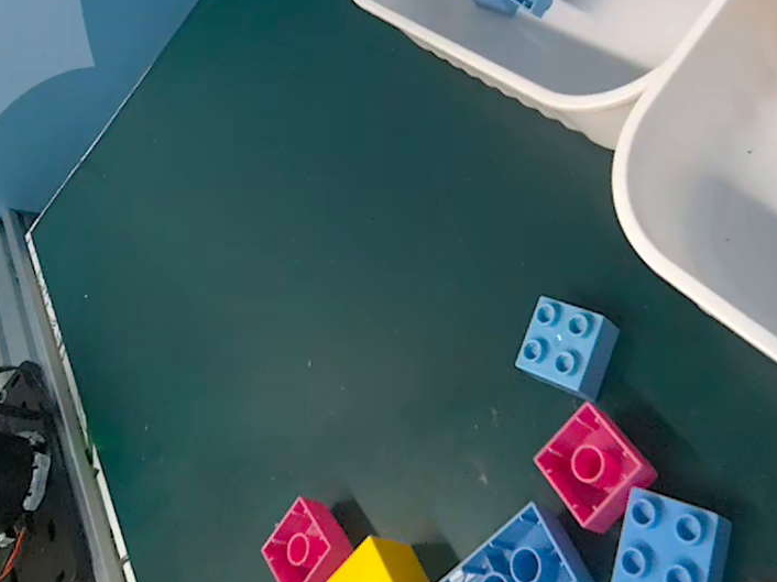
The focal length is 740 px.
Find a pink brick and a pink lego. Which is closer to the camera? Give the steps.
Pink brick: pixel (592, 463), depth ≈ 29.4 cm
Pink lego: pixel (306, 550), depth ≈ 35.4 cm
Compare the depths: 29.4 < 35.4
Answer: pink brick
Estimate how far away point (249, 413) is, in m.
0.436
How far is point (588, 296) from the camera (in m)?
0.340
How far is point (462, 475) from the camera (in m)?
0.339
